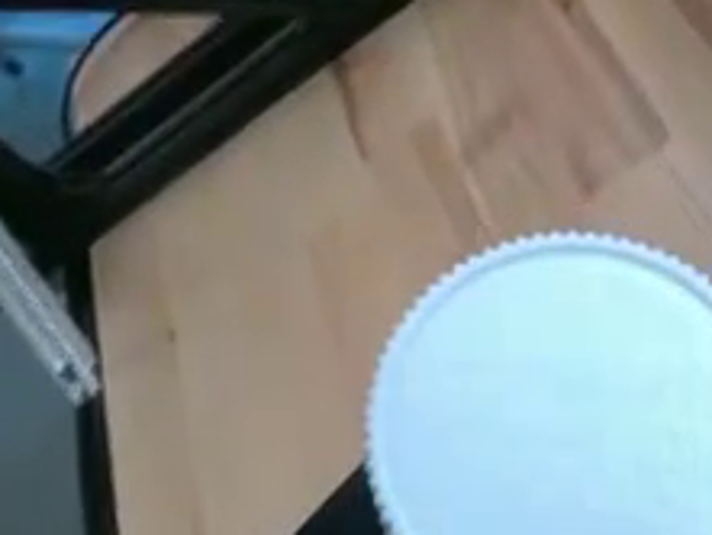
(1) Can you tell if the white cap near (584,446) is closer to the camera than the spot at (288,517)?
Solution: Yes
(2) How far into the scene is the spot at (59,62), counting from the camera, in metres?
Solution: Somewhere near 0.722 m.
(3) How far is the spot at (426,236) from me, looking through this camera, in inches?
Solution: 18.8 in, roughly.
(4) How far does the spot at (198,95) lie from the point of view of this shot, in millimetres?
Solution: Roughly 614 mm.
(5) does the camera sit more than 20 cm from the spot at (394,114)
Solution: Yes
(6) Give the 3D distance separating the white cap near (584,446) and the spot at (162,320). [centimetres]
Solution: Around 51.0 cm, point to point.
